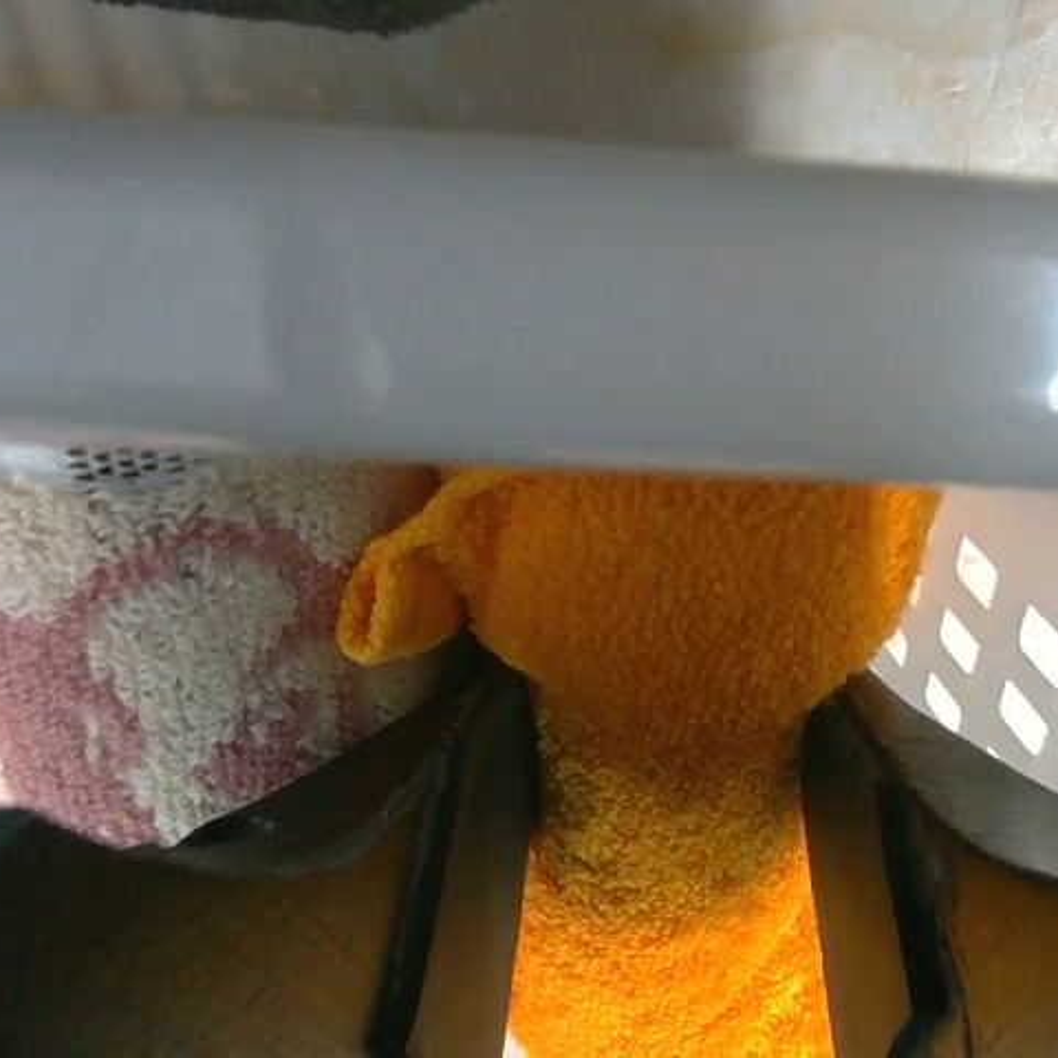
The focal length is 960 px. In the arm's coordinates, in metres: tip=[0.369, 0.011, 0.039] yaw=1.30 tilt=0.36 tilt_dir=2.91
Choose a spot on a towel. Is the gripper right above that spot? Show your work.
Towel: pixel (688, 600)
Where the gripper would land: (668, 652)
Error right in the image ≈ 0.003 m
Error up in the image ≈ 0.032 m
Image right, in the arm's axes = (cos(yaw), sin(yaw)) = (cos(1.30), sin(1.30)) = (0.267, 0.964)
Image up, in the arm's axes = (-sin(yaw), cos(yaw)) = (-0.964, 0.267)
Move = error right × image right + error up × image up = 0.003 × (0.267, 0.964) + 0.032 × (-0.964, 0.267) = (-0.030, 0.011) m
Goal = tip + move = (0.369, 0.011) + (-0.030, 0.011) = (0.339, 0.022) m
Distance to move = √((-0.030)² + 0.011²) = 0.032 m
Lined up (within 0.02 m)? 0.032 ≥ 0.02, so no
